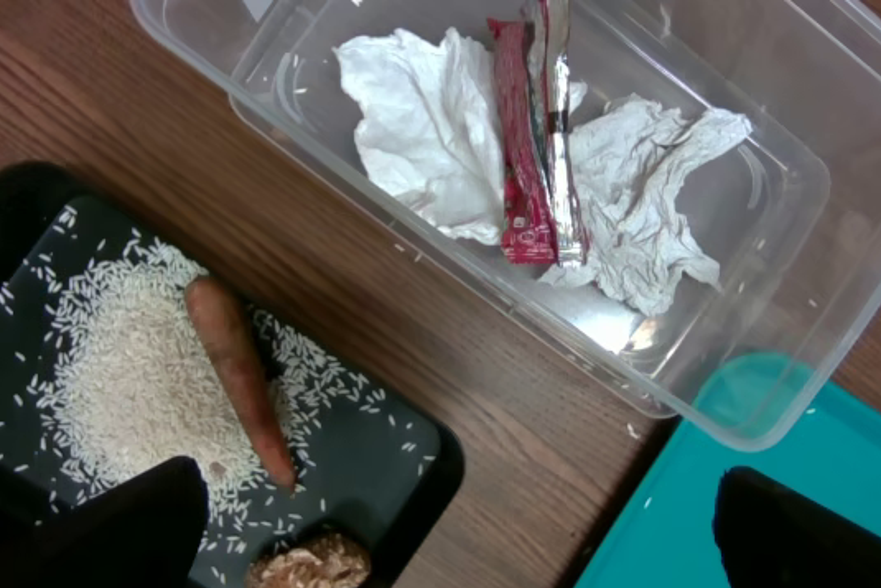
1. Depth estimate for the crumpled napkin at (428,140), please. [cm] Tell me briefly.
Estimated at 29.1 centimetres.
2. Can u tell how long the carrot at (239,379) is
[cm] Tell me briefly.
12.0 centimetres.
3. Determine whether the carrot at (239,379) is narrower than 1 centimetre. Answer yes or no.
no
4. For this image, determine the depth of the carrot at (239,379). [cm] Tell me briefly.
Around 27.8 centimetres.
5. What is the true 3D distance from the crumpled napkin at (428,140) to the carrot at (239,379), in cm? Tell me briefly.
About 16.2 centimetres.
